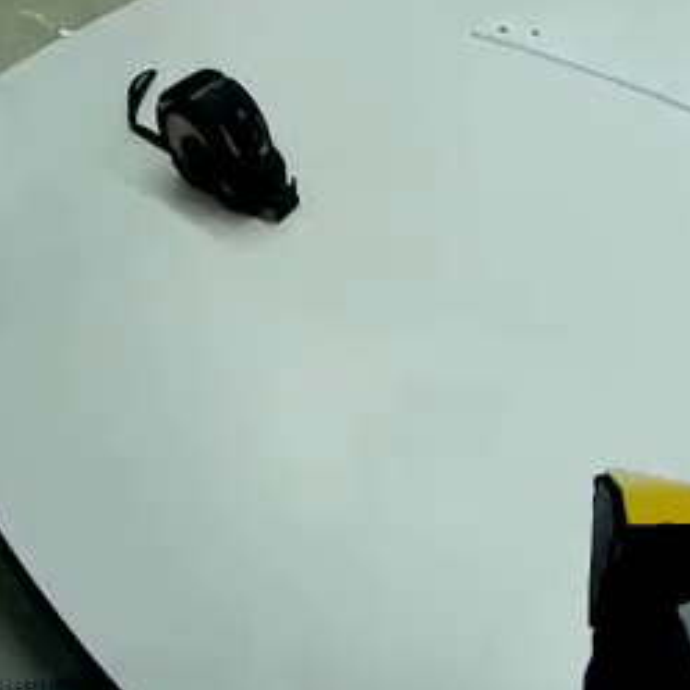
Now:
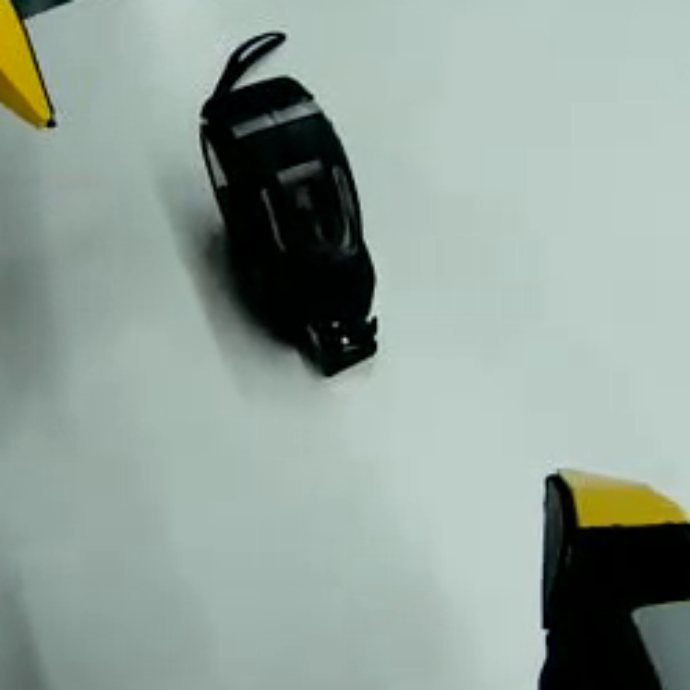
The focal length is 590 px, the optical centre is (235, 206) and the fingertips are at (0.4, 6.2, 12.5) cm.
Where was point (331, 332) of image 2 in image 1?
[272, 196]
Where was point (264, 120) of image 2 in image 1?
[204, 89]
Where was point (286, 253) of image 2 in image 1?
[241, 157]
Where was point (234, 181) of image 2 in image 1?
[200, 127]
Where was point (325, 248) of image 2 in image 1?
[255, 151]
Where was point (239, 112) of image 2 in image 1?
[190, 88]
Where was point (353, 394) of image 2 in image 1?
[297, 226]
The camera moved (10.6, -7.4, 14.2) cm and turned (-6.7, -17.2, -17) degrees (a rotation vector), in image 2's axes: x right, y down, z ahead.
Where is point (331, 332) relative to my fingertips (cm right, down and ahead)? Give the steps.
Match in image 1: (272, 196)
Lens distortion: small
With the camera's turn undone = (272, 196) rotated by (6.7, 17.2, 17) degrees = (470, 164)
Parallax in y = 164 - 332 = -168 px
Pixels from centre = 164 - 206 = -42 px
Depth = (focal length * move down - pixels from centre * move ahead) / parallax = (590 * (-7.4) - (-42) * 14.2) / (-168) = (-4366 - (-596.4)) / (-168) = -3769.6 / (-168) = 22.4 cm
Right of the camera = (x - centre x) * depth / focal length = (331 - 235) * 22.4 / 590 = 3.6 cm
Down from the camera = (y - centre y) * depth / focal length = (332 - 206) * 22.4 / 590 = 4.8 cm
Offset = (right, down, depth) - fingertips = (3.6, 4.8, 22.4) - (0.4, 6.2, 12.5) = (3.2, -1.4, 9.9) cm
Between the fingers? no
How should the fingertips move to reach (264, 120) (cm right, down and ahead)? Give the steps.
Match in image 1: (204, 89)
Lens distortion: small
With the camera's turn undone = (204, 89) rotated by (6.7, 17.2, 17) degrees = (433, 33)
Parallax in x = 433 - 264 = 169 px
Pixels from centre = 433 - 235 = 198 px
Depth = (focal length * move right - pixels from centre * move ahead) / parallax = (590 * 10.6 - 198 * 14.2) / 169 = (6254 - 2811.6) / 169 = 3442.4 / 169 = 20.4 cm
Right of the camera = (x - centre x) * depth / focal length = (264 - 235) * 20.4 / 590 = 1.0 cm
Down from the camera = (y - centre y) * depth / focal length = (120 - 206) * 20.4 / 590 = -3.0 cm
Offset = (right, down, depth) - fingertips = (1.0, -3.0, 20.4) - (0.4, 6.2, 12.5) = (0.6, -9.2, 7.9) cm
Between the fingers? no
